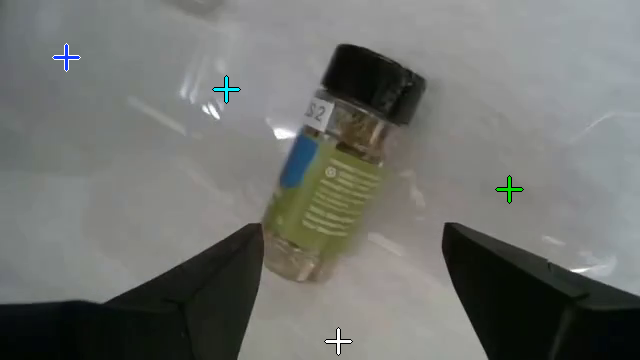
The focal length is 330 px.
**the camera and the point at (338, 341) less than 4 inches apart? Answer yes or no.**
no

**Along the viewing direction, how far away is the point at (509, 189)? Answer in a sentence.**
In camera coordinates, the point at (509, 189) has a depth of 5.9 inches.

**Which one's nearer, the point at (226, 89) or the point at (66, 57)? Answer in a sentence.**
When the point at (226, 89) and the point at (66, 57) are compared by distance to the camera, the closer is the point at (226, 89).

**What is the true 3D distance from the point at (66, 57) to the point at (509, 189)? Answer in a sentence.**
A string stretched from the point at (66, 57) to the point at (509, 189) would measure 13.4 inches.

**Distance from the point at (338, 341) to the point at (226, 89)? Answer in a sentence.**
distance from the point at (226, 89) to the point at (338, 341) is roughly 6.6 inches

